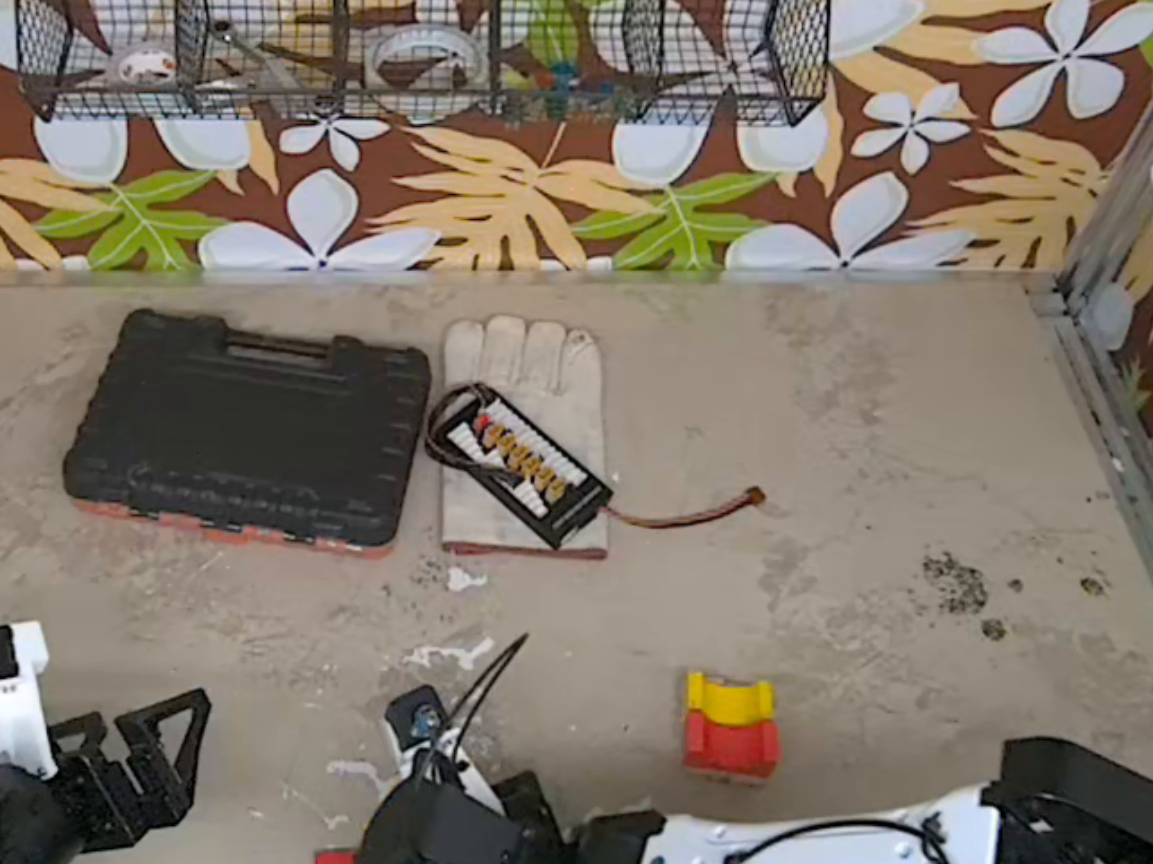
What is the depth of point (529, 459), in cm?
105.7
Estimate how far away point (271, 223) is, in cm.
121.7
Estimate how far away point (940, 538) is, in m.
1.059
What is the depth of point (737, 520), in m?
1.068
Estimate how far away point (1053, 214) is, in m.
1.215
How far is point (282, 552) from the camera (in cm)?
102.4
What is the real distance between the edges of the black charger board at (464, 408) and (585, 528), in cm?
13.8
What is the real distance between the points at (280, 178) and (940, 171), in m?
0.589
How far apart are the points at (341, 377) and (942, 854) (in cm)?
67.1
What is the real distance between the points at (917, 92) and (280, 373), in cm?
58.9
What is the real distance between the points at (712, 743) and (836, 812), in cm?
10.3
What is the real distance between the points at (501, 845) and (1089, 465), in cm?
71.7
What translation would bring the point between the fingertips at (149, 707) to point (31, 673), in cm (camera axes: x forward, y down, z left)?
-8.3, -3.8, 5.3
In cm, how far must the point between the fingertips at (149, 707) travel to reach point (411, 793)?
22.1
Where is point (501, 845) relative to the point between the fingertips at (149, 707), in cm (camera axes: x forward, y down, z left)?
-17.0, 3.2, -20.9
